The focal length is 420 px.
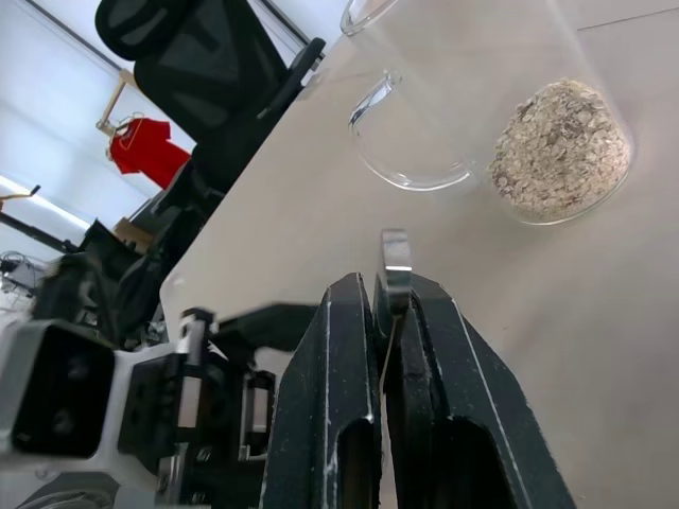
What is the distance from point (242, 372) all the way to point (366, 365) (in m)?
0.124

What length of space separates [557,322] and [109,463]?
172 millimetres

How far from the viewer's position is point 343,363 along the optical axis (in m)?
0.064

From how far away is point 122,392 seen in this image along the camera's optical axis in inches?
6.38

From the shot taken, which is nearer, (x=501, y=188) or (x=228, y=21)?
(x=501, y=188)

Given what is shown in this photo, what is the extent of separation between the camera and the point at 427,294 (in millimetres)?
78

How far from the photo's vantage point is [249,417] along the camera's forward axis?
0.168 metres

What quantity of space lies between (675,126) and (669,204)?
0.037m

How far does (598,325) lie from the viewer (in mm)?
144

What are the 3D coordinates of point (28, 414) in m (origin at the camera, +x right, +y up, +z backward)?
(-0.101, -0.053, -0.137)

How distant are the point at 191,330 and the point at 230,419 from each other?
0.128ft

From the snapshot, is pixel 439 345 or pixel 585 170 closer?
pixel 439 345

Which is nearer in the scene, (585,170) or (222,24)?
(585,170)

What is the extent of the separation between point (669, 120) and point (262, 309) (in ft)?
0.594

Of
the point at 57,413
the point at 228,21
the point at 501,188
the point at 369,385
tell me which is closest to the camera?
the point at 369,385

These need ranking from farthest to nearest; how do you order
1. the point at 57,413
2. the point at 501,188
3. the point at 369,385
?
the point at 501,188 → the point at 57,413 → the point at 369,385

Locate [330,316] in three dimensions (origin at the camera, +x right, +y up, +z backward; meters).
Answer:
(-0.001, -0.011, -0.073)

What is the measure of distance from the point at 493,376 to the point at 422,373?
0.011 m

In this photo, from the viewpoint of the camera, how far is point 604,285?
0.151 meters

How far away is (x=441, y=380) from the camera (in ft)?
0.198

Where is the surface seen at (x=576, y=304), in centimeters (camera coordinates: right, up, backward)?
(9.1, -1.9, -15.4)

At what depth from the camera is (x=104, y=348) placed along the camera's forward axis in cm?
16.2

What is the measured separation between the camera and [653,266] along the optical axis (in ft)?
0.465
